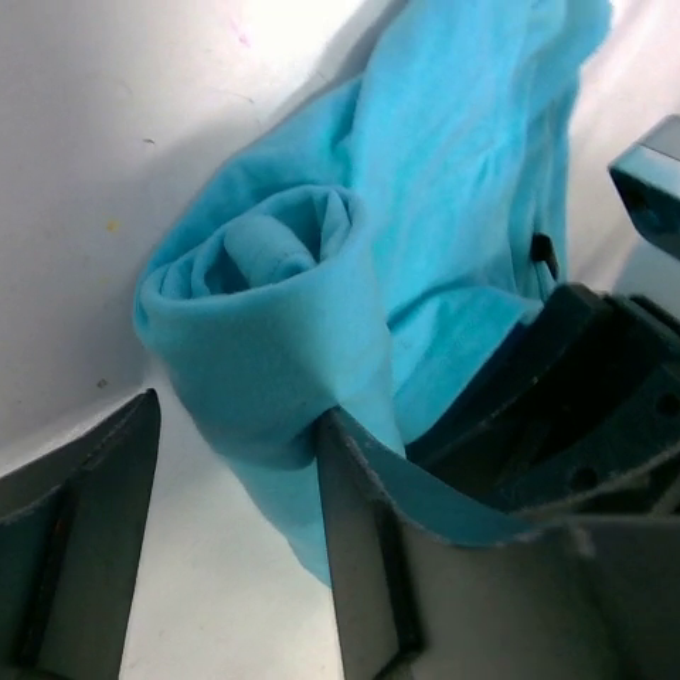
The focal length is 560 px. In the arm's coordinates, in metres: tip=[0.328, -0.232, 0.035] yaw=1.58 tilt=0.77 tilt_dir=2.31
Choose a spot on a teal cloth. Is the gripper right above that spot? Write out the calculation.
Teal cloth: at (350, 268)
Going straight down, the gripper lands at: (236, 409)
Error right in the picture ≈ 0.018 m
Error up in the picture ≈ 0.041 m
Picture right, in the arm's axes = (cos(yaw), sin(yaw)) = (cos(1.58), sin(1.58)) = (-0.009, 1.000)
Picture up, in the arm's axes = (-sin(yaw), cos(yaw)) = (-1.000, -0.009)
Move = error right × picture right + error up × picture up = 0.018 × (-0.009, 1.000) + 0.041 × (-1.000, -0.009) = (-0.041, 0.018) m
New position = tip + move = (0.328, -0.232) + (-0.041, 0.018) = (0.287, -0.214) m
Distance to move = √((-0.041)² + 0.018²) = 0.045 m
Lined up (within 0.02 m)? 0.045 ≥ 0.02, so no
